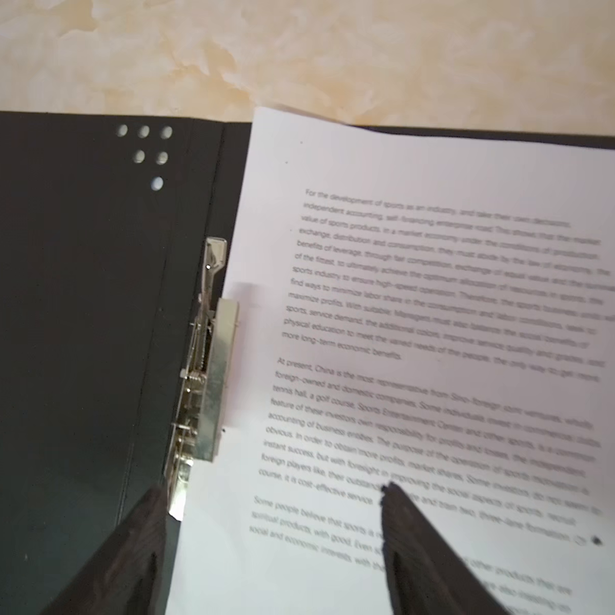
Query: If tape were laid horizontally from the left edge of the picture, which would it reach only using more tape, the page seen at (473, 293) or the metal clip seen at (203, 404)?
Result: the page
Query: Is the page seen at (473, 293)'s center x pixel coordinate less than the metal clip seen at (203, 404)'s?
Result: no
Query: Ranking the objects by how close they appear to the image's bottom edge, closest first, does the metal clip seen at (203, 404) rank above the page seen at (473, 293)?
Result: yes
